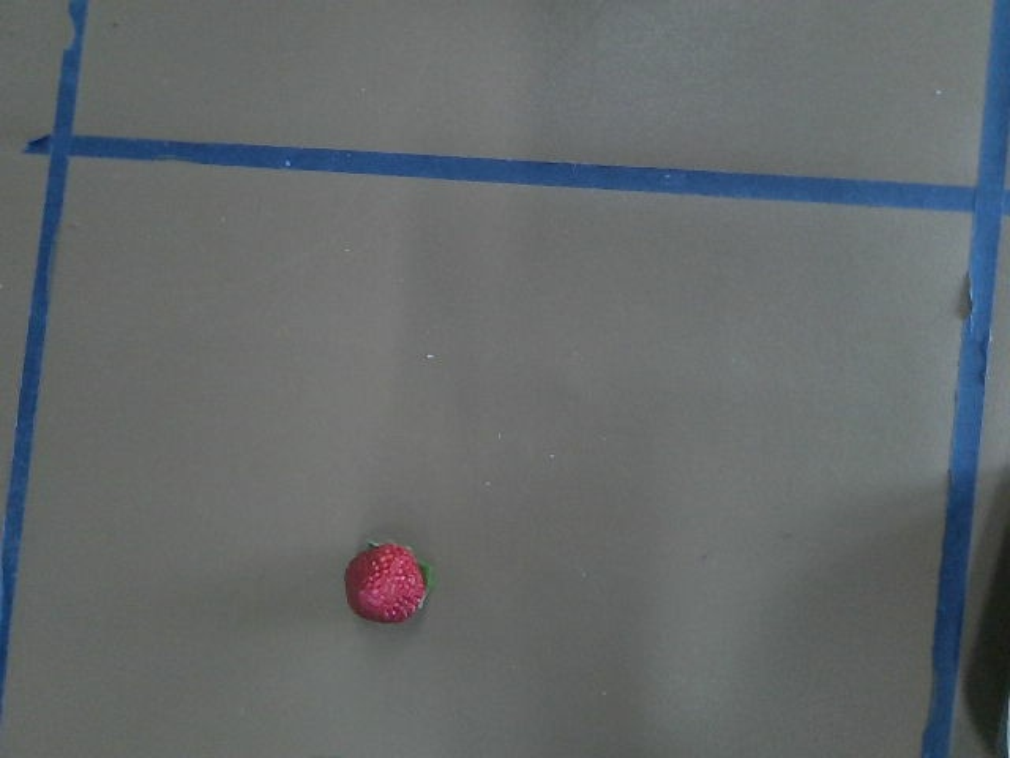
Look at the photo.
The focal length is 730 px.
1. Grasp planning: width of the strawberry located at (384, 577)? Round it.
3 centimetres
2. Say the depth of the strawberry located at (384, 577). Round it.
29 centimetres
